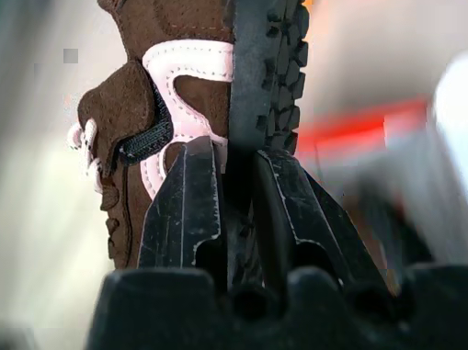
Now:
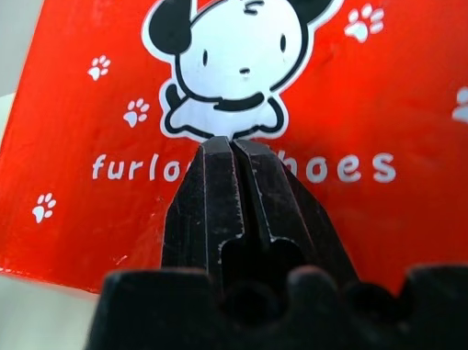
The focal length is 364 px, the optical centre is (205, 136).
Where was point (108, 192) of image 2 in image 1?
hidden
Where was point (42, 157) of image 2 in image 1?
hidden
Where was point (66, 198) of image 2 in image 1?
hidden
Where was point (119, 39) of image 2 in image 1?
hidden
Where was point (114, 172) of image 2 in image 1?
hidden
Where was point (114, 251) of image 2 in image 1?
hidden
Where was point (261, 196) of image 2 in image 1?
on the gripper
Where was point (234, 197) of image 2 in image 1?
on the gripper
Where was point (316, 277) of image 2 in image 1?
on the gripper
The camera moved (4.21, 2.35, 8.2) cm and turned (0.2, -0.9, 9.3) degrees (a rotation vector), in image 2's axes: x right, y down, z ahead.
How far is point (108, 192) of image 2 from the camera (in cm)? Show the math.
Same point in image 1: hidden, so can't triangulate
Depth ≈ 13.7 cm
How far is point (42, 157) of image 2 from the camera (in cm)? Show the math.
Same point in image 1: hidden, so can't triangulate
Depth ≈ 16.1 cm
